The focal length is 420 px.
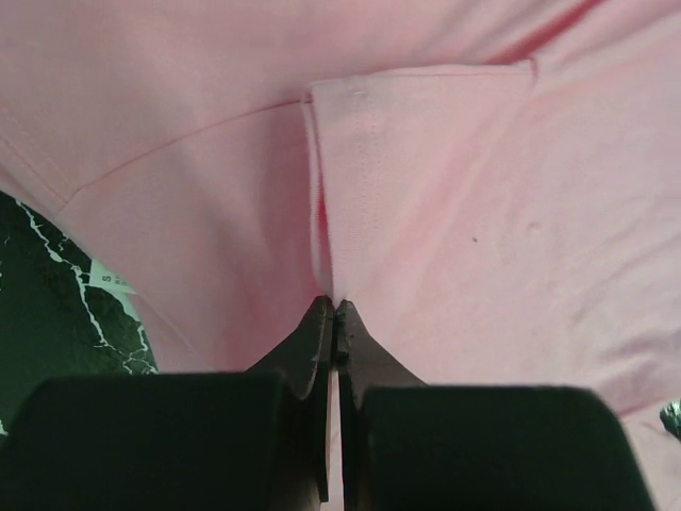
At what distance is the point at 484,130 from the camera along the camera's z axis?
0.197 meters

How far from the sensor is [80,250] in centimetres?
16.3

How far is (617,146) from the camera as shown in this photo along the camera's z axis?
0.220 metres

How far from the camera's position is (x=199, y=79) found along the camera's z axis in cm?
15.5

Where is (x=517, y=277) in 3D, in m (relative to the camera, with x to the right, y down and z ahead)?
(0.092, 0.009, 0.217)

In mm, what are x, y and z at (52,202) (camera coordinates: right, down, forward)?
(-105, -21, 149)

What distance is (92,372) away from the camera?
17.2cm

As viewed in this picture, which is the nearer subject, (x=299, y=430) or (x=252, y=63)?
(x=299, y=430)

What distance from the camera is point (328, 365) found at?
0.089m

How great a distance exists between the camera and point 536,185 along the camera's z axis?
0.211 m

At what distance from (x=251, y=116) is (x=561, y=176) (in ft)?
0.518

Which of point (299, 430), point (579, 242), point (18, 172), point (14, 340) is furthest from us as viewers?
point (579, 242)

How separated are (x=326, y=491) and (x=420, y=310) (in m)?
0.135

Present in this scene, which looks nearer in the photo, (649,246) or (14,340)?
(14,340)

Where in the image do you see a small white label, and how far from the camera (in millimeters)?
(106,280), 166 millimeters

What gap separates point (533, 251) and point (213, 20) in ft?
0.598

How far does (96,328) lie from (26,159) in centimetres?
6.9

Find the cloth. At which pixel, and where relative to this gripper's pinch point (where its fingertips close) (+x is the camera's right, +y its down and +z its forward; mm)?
(448, 212), offset (53, -42, 50)

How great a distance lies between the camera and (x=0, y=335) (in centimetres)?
16.0
